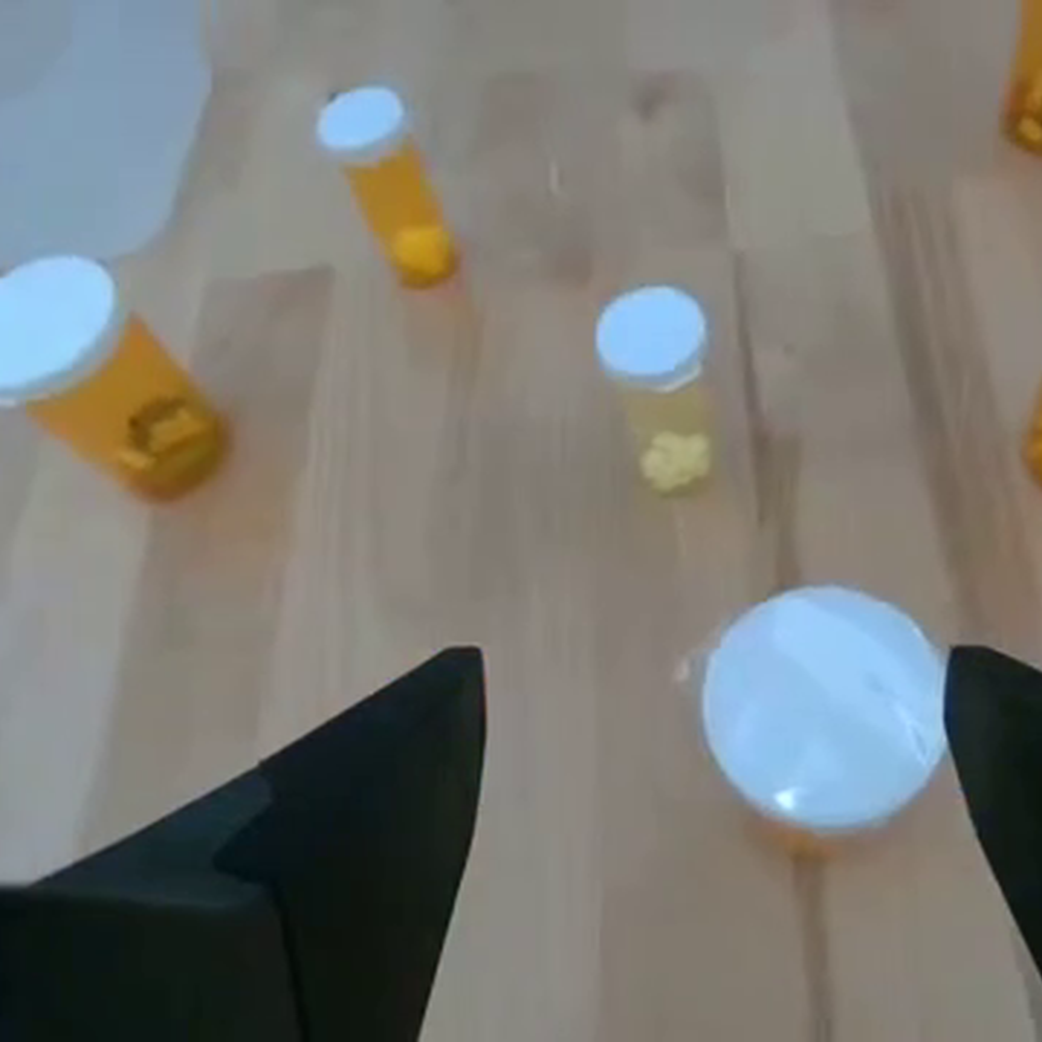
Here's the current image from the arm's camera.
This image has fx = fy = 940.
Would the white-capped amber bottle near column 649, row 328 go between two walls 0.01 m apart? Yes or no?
no

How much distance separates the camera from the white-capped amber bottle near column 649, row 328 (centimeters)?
approx. 22.1 cm

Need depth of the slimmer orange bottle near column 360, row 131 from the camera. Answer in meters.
approx. 0.270 m

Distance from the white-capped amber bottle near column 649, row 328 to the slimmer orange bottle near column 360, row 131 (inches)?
approx. 4.6 in

